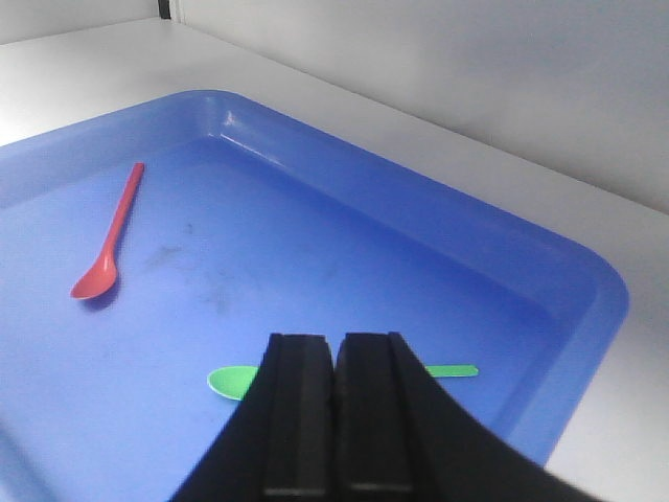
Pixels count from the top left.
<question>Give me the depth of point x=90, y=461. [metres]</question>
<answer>Approximately 0.187 metres</answer>
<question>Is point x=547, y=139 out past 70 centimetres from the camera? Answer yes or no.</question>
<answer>No</answer>
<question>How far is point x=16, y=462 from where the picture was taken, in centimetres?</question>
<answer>Approximately 16.8 centimetres</answer>
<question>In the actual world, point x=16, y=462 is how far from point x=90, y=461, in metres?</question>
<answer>Approximately 0.025 metres</answer>
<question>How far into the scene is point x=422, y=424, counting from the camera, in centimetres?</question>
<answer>Approximately 8.0 centimetres</answer>
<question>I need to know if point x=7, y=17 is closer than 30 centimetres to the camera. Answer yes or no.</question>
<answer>No</answer>
